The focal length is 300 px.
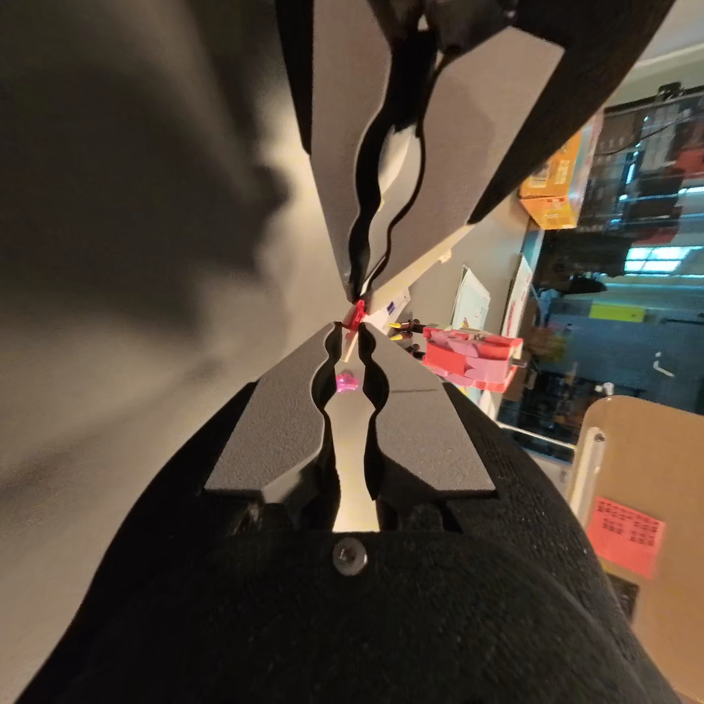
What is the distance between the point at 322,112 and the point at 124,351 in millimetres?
104

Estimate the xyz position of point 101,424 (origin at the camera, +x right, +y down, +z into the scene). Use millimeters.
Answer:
(-87, 25, 103)

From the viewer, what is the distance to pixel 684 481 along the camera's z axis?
405mm

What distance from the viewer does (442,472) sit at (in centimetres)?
6.8

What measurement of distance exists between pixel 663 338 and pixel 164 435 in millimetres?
5942

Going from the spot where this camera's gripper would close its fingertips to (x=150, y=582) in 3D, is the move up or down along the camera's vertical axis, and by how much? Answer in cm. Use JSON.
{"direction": "down", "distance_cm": 5.3}

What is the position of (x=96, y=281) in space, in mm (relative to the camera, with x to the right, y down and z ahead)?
(-82, -23, 94)

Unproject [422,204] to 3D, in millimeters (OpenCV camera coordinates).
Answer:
(23, -47, 95)

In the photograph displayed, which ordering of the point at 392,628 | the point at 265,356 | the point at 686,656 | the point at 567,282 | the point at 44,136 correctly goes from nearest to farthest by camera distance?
1. the point at 392,628
2. the point at 44,136
3. the point at 265,356
4. the point at 686,656
5. the point at 567,282

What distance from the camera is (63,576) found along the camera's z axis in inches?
4.04

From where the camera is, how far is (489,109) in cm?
7.5

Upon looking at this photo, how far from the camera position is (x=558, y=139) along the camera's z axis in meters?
0.072

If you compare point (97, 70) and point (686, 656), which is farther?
point (686, 656)

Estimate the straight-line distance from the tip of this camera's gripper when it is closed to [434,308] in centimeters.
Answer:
16.5

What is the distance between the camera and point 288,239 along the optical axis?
0.481ft

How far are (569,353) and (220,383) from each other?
548.2 cm

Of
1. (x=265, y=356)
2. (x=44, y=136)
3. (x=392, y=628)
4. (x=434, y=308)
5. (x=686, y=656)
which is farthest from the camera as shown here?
(x=686, y=656)

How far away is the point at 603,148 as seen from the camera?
2.769 metres

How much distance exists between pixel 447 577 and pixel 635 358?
5.705 meters

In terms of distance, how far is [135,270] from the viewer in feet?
0.334

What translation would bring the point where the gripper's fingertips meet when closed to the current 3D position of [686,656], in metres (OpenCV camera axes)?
(0.417, 0.392, 0.214)

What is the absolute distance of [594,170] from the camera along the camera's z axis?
3.060 m

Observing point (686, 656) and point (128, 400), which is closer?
point (128, 400)

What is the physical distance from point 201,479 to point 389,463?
4.3cm

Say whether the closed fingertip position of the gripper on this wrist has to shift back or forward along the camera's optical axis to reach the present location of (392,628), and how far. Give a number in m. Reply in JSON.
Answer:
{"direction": "back", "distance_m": 0.111}

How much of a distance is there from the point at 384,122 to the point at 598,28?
0.052m
